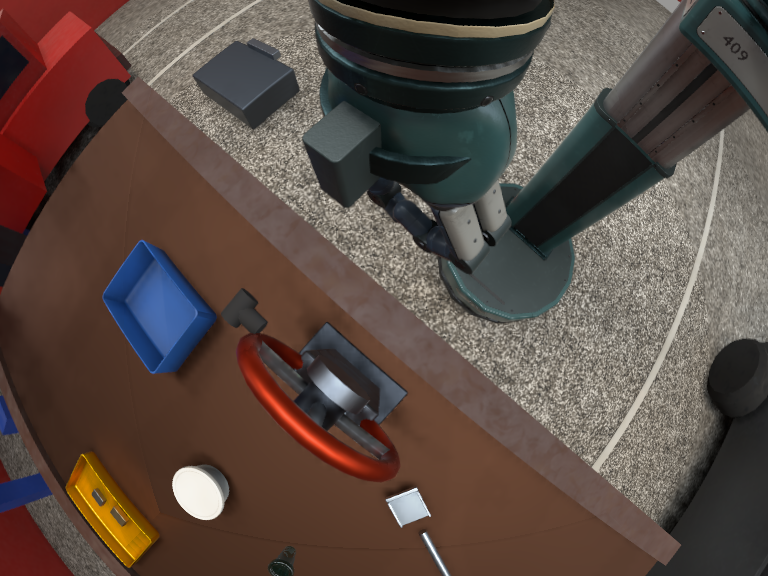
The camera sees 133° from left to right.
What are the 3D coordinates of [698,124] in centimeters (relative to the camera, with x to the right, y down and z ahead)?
(55.3, -28.7, 34.3)

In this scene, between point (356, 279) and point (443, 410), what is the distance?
0.751ft

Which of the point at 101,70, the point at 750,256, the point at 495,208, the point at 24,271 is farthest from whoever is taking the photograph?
the point at 750,256

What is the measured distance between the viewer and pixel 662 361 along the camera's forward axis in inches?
50.35

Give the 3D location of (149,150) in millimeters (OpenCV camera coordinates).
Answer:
(-495, -290, 536)

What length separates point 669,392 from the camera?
4.122 ft

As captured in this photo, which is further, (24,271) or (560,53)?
(560,53)

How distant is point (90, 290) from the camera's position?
485 mm

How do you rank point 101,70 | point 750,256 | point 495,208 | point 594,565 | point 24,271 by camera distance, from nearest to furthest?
point 495,208 → point 594,565 → point 24,271 → point 101,70 → point 750,256

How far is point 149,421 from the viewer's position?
0.446 m

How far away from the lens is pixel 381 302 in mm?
463

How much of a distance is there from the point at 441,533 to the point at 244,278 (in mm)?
514

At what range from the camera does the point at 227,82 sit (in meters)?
1.348

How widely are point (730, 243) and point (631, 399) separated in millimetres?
1512

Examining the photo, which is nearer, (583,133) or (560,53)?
(583,133)

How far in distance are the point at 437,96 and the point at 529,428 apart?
490 millimetres

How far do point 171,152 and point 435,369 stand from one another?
2.086 feet

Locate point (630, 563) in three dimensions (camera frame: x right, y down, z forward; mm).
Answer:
(525, 587, 387)

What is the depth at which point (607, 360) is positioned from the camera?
1293mm

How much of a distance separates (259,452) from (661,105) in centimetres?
90.5

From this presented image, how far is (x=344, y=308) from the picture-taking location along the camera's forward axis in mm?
462

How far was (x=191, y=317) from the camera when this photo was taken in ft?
1.559

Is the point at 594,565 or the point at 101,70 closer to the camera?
the point at 594,565
